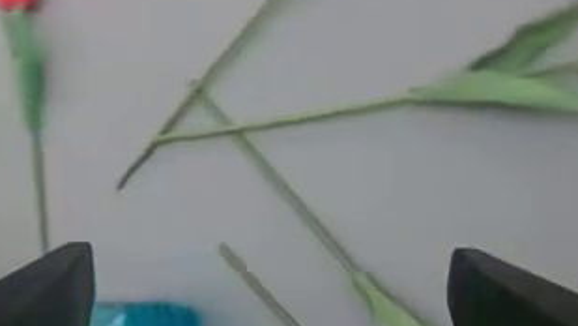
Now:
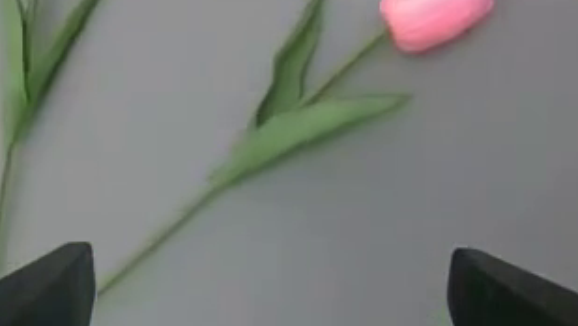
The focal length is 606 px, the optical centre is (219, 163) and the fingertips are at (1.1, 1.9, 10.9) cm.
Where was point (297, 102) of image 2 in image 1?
[517, 70]
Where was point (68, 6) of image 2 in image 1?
out of view
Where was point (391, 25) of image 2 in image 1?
out of view
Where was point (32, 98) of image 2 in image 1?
out of view
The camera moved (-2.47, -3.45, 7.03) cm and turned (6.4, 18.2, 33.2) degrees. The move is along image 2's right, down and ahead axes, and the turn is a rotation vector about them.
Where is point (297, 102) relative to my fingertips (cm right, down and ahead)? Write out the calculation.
Same point in image 1: (517, 70)
Lens distortion: small
Without the rotation = (517, 70) rotated by (-6.4, -18.2, -33.2) degrees = (241, 58)
Shift in x = 241 − 297 = -56 px
Pixels from centre = 241 − 219 = 22 px
Depth = (focal length × move right − pixels from centre × move ahead) / shift = (606 × (-2.47) − 22 × 7.03) / (-56) = (-1496.82 − 154.66) / (-56) = -1651.48 / (-56) = 29.5 cm
Right of the camera = (x − centre x) × depth / focal length = (297 − 219) × 29.5 / 606 = 3.8 cm
Down from the camera = (y − centre y) × depth / focal length = (102 − 163) × 29.5 / 606 = -3.0 cm
From the fingertips = (right, down, depth) − fingertips = (3.8, -3.0, 29.5) − (1.1, 1.9, 10.9) = (2.7, -4.9, 18.6) cm
Between the fingers? no
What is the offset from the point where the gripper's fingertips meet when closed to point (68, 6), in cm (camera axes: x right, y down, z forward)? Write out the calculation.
Same point in image 1: out of view, so can't triangulate
Estimated depth ≈ 31.6 cm
Right of the camera = (x − centre x) × depth / focal length = (68 − 219) × 31.6 / 606 = -7.9 cm
Down from the camera = (y − centre y) × depth / focal length = (6 − 163) × 31.6 / 606 = -8.2 cm
From the fingertips = (right, down, depth) − fingertips = (-7.9, -8.2, 31.6) − (1.1, 1.9, 10.9) = (-9.0, -10.1, 20.7) cm
Between the fingers? no
